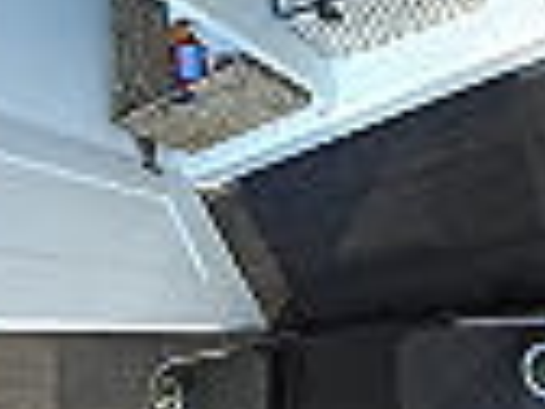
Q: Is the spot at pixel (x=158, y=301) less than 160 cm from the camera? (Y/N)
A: Y
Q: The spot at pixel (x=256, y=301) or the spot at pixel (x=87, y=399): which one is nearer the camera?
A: the spot at pixel (x=256, y=301)
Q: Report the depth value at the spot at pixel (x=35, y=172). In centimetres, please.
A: 89.8 cm
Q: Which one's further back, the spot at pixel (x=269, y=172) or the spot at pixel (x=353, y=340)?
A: the spot at pixel (x=269, y=172)
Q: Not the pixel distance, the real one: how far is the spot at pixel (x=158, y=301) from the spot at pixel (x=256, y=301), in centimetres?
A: 26.5 cm
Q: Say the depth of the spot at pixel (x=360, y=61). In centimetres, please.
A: 99.1 cm
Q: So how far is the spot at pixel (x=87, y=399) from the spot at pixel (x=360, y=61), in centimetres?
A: 94.2 cm
